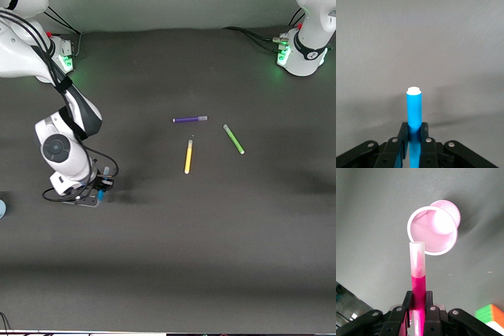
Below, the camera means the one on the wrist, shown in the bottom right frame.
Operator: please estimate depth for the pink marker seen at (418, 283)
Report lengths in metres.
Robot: Approximately 0.143 metres.
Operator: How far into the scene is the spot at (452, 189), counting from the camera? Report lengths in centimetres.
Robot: Approximately 28.0 centimetres.
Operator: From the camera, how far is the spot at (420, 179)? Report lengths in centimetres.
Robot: Approximately 29.3 centimetres.
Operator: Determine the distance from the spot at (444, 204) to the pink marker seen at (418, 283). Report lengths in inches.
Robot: Approximately 7.5 inches.
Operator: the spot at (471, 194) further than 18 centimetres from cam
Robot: Yes.
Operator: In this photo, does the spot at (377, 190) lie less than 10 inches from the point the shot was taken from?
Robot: No.
